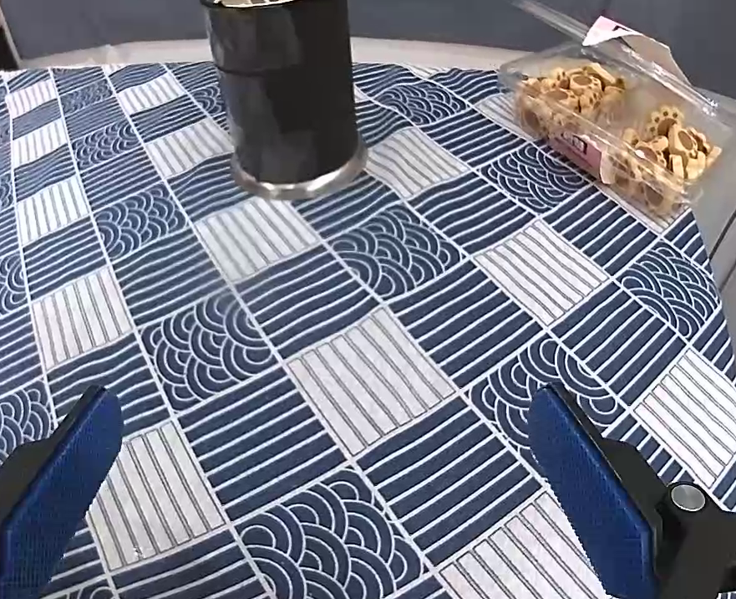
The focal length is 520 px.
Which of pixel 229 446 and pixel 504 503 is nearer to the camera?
pixel 504 503

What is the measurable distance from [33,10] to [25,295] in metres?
0.595

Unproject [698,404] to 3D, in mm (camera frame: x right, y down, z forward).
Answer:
(211, 71, 274)

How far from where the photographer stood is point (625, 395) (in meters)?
0.284

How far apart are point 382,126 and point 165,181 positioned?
20.5 cm

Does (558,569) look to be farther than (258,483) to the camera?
No

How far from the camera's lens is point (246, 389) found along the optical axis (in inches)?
11.64

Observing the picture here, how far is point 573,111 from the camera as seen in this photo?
1.290 feet

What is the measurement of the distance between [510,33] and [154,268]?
1.521 ft

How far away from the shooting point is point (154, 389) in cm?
29.4

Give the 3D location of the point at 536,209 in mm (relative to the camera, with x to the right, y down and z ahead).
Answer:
(133, -68, 384)

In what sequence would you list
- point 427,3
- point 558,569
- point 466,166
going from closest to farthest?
point 558,569, point 466,166, point 427,3

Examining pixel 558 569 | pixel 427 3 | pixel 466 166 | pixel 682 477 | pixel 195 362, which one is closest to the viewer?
pixel 558 569

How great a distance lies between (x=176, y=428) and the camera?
278mm

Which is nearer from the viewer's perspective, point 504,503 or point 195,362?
point 504,503

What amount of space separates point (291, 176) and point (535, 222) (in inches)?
7.58

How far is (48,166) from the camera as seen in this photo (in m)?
0.450

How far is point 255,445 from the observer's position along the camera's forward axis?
0.273 meters

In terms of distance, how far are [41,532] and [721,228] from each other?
2.709 feet

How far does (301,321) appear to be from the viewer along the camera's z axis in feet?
1.067

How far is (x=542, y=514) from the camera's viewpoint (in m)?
0.244

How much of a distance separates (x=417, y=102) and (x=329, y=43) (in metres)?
0.185

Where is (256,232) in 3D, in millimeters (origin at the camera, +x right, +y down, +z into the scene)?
(-84, -50, 378)
